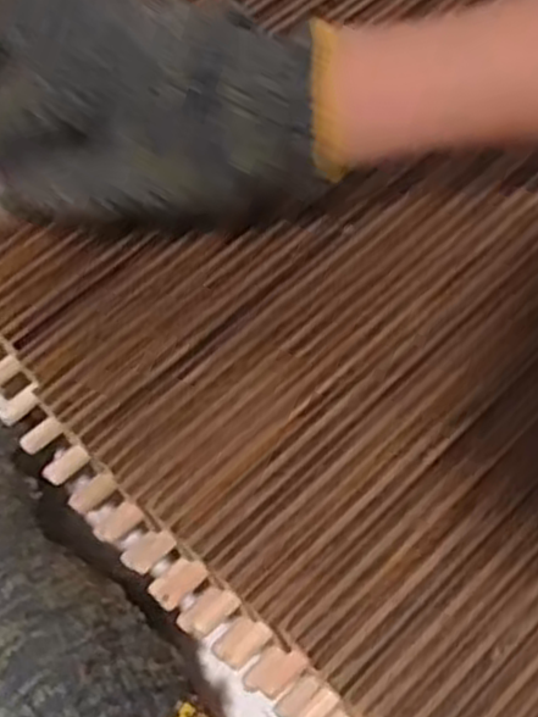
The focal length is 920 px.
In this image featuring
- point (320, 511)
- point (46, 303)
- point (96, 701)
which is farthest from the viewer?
point (46, 303)

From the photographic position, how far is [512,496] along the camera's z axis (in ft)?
1.11

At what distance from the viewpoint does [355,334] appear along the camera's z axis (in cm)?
36.7

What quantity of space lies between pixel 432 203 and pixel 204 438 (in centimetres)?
14.4

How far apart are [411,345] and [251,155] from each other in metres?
0.10

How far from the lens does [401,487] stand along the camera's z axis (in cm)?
34.0

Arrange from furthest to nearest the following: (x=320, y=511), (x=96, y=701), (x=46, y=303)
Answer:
1. (x=46, y=303)
2. (x=320, y=511)
3. (x=96, y=701)

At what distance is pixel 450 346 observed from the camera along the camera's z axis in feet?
1.20

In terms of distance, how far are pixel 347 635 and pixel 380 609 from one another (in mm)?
15

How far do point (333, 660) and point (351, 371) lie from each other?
10.9 cm

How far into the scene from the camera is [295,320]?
0.37 m

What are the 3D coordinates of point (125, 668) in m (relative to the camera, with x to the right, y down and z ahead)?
(-0.048, 0.105, 0.315)

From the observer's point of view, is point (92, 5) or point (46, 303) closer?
point (92, 5)

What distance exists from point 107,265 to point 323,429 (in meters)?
0.11

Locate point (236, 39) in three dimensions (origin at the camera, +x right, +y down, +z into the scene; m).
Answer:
(-0.011, -0.113, 0.328)

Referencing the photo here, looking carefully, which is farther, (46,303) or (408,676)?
(46,303)

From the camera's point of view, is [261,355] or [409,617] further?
[261,355]

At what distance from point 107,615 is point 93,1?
0.21 m

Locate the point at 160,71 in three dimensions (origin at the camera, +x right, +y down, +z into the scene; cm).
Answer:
(-3.6, -9.6, 31.2)

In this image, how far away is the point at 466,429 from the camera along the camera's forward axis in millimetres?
350

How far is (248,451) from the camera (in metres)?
0.35

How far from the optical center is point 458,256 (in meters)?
0.39

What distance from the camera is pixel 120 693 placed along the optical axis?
0.31 m
